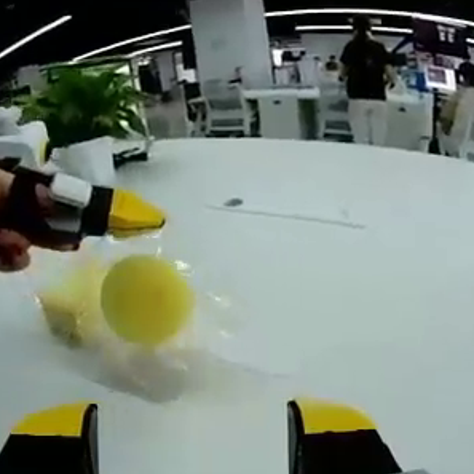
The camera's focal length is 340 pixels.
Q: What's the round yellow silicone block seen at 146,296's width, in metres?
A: 0.074 m
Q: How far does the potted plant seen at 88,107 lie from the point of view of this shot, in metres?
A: 0.759 m
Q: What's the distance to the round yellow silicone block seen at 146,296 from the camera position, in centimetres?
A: 27.5 cm
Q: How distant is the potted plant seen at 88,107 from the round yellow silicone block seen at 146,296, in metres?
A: 0.672 m
